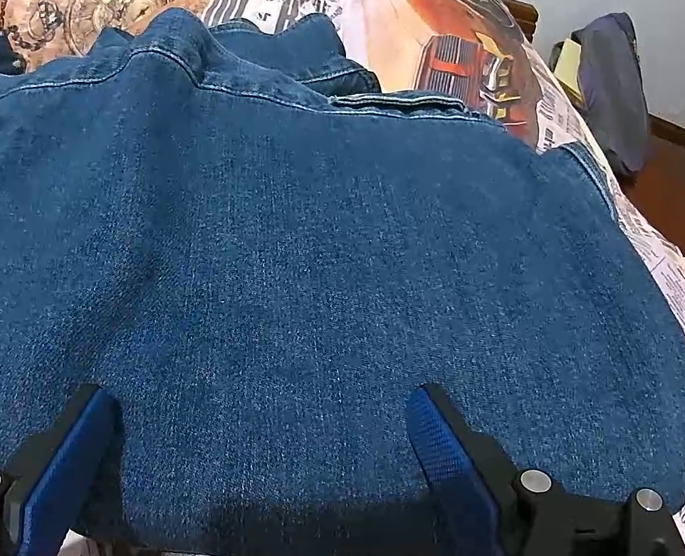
Q1. Okay, the surface at (357, 502) versus the surface at (271, 201): which one's closer to the camera?
A1. The surface at (357, 502)

Q2. From where this photo was taken, how far away is the surface at (484, 185)?
A2. 0.172 metres

Q3. From where this photo was taken, how far away is the surface at (417, 168)?
A3. 0.173 metres

Q4. Checking: how far is the surface at (103, 421) from my camera right now?
A4. 0.090 metres

Q5. distance camera the surface at (527, 506)
A5. 0.069 metres

Q6. How far off is the surface at (495, 505) from whoever took this picture?
A6. 0.070 metres

